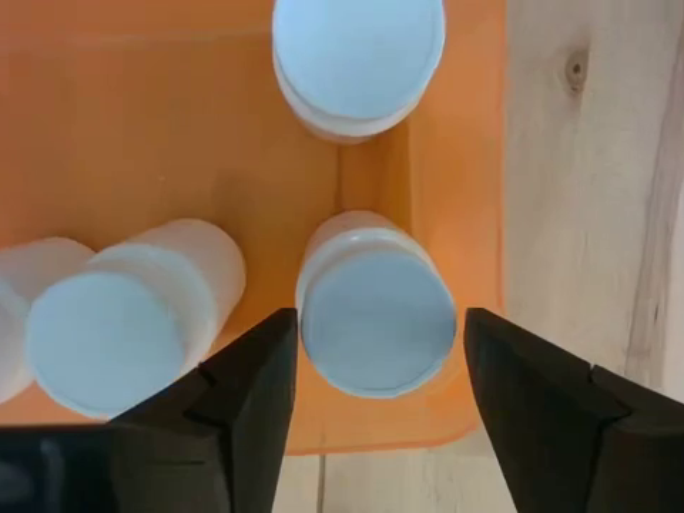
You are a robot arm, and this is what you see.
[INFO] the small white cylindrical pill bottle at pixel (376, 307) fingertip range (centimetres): 1.0
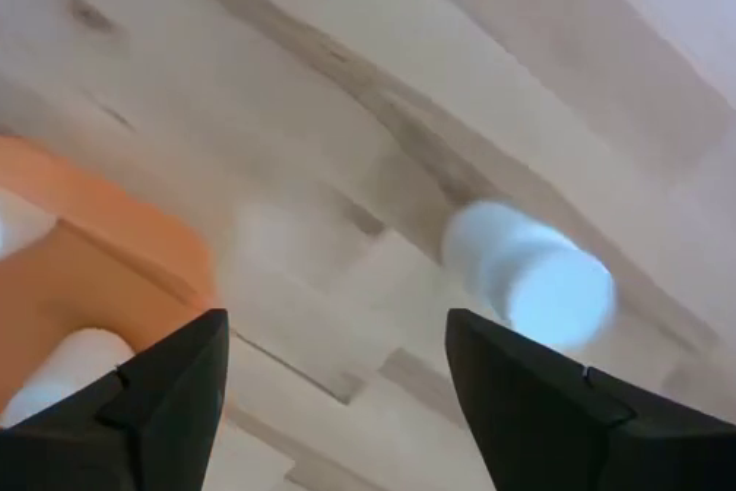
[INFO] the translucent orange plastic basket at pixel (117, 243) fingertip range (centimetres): 15.1
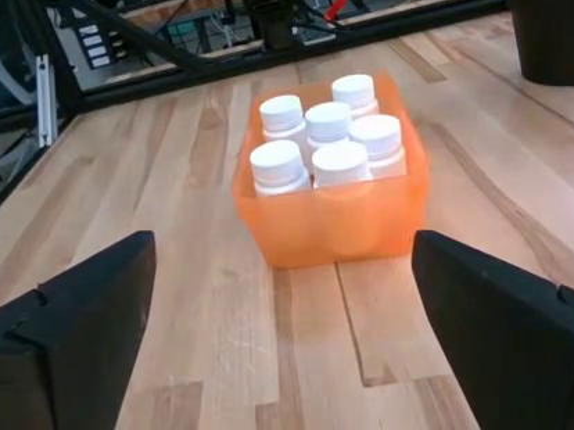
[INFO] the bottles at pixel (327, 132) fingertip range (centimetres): 21.5
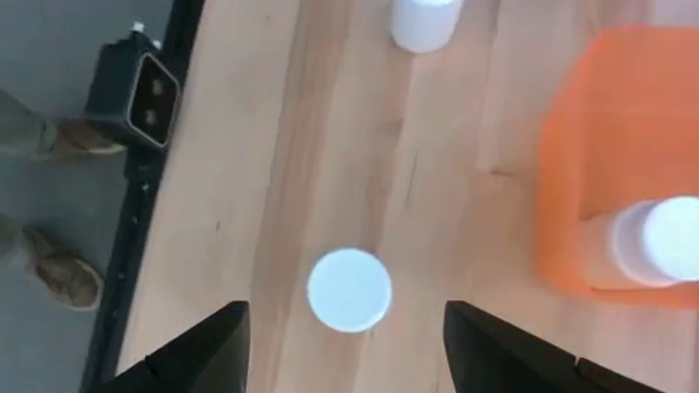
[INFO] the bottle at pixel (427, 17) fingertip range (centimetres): 20.6
